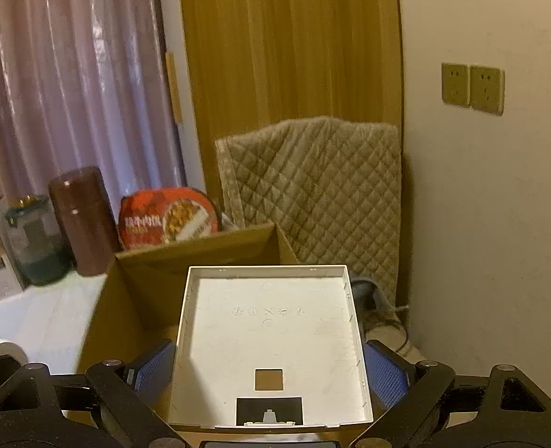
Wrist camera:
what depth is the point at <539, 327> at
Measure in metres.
0.518 metres
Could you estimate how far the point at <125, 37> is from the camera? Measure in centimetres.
123.4 centimetres
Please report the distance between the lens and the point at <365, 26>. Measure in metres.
0.701 metres
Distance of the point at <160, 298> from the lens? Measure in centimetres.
44.1 centimetres
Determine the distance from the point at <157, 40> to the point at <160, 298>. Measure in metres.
1.210 metres
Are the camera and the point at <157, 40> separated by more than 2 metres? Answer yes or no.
no
